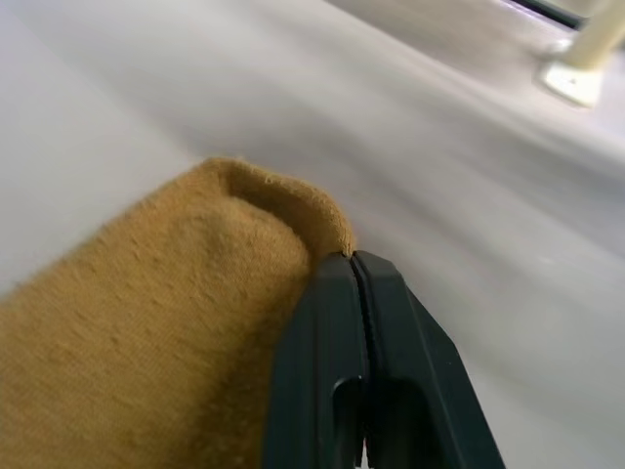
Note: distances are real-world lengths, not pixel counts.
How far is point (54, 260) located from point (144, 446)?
51 millimetres

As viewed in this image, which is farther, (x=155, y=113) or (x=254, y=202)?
(x=155, y=113)

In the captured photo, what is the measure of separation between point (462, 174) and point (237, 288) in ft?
0.486

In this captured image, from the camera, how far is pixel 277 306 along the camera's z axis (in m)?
0.095

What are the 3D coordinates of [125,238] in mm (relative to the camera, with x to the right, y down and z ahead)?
(-49, 1, 100)

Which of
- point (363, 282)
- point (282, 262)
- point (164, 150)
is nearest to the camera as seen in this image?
point (363, 282)

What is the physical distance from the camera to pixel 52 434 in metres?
0.071

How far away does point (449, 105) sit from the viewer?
0.246 meters

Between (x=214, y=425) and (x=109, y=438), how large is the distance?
1.9 cm

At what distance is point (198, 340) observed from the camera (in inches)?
3.41

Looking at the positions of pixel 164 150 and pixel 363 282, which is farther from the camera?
pixel 164 150

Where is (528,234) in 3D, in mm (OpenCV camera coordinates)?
(102, -1, 180)

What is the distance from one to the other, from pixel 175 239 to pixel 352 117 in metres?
0.137

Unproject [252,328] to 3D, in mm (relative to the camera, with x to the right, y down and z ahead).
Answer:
(-14, 22, 91)

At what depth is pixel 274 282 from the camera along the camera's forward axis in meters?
0.098

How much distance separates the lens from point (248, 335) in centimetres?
8.9

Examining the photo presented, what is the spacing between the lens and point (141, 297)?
0.091 meters

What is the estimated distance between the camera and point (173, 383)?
0.080m

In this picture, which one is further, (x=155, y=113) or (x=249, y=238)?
(x=155, y=113)

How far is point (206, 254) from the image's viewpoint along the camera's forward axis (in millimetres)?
101

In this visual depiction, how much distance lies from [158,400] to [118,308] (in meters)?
0.024

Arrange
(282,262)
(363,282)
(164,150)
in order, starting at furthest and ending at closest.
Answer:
(164,150) → (282,262) → (363,282)

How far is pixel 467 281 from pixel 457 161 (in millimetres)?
84
